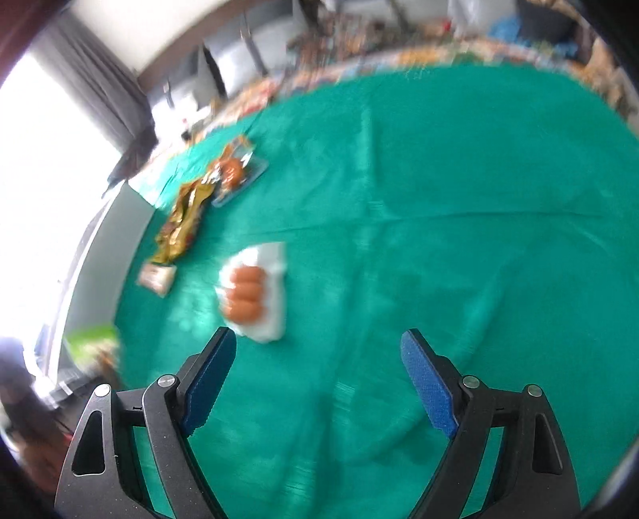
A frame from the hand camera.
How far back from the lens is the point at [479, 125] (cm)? 19.6
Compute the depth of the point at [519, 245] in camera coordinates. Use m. 0.133
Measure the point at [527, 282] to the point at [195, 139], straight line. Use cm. 116.2
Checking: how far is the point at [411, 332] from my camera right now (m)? 0.105
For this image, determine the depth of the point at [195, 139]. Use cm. 89.0
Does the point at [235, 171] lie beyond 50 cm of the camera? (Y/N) N.
